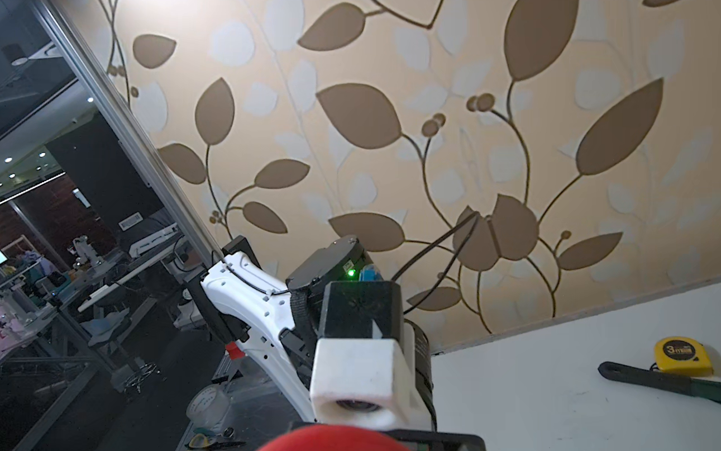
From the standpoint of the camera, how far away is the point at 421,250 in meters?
0.773

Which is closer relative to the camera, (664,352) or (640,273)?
(664,352)

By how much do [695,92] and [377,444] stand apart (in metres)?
0.762

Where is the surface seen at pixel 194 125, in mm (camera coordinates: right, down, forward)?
(-326, -180, 721)

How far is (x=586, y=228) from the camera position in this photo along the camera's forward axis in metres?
0.721

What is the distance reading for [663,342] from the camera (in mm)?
602

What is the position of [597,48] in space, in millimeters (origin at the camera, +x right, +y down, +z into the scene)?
(346, -239, 611)

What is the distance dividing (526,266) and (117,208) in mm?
944

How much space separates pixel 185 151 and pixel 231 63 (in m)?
0.194

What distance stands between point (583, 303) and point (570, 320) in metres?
0.041

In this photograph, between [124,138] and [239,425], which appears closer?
[124,138]

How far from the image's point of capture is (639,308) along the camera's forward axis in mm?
695

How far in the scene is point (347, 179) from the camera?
2.389 feet

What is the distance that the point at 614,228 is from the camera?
28.18 inches

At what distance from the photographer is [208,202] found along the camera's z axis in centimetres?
78.4

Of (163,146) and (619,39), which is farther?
(163,146)

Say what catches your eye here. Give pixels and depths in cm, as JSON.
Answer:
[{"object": "dark wrench", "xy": [711, 388], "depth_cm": 52.6}]

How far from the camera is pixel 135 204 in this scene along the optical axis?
0.911m
